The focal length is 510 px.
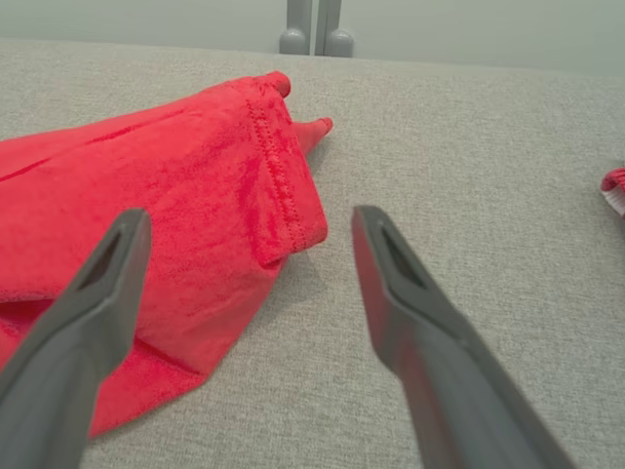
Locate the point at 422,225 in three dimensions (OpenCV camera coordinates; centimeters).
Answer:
(6.1, -0.6, 30.3)

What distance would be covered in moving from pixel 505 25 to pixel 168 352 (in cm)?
69.0

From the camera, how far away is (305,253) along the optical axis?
281 mm

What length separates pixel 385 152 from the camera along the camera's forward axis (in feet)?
1.131

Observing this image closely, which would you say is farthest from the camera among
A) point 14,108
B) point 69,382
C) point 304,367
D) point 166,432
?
point 14,108

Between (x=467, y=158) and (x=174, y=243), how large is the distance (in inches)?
8.54

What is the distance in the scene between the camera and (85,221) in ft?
0.671

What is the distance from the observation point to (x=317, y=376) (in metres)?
0.240

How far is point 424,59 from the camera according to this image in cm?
76.6

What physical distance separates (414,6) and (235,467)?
666 mm

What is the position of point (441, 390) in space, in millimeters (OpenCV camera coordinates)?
(17, 21, 75)

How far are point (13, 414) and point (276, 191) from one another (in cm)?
18.1

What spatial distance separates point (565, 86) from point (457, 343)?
0.421 metres

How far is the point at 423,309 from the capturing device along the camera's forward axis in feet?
0.279

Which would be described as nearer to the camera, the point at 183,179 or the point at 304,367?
the point at 183,179

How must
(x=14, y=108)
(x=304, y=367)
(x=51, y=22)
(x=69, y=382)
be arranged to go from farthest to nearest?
(x=51, y=22)
(x=14, y=108)
(x=304, y=367)
(x=69, y=382)

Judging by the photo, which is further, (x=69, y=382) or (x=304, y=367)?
(x=304, y=367)

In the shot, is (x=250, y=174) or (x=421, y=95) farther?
(x=421, y=95)

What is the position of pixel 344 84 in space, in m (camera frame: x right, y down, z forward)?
(0.026, -0.122, 0.411)

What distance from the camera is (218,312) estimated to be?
0.727 feet

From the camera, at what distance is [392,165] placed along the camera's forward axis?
0.336 metres

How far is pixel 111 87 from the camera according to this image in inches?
14.94

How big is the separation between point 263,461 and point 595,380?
0.501 ft
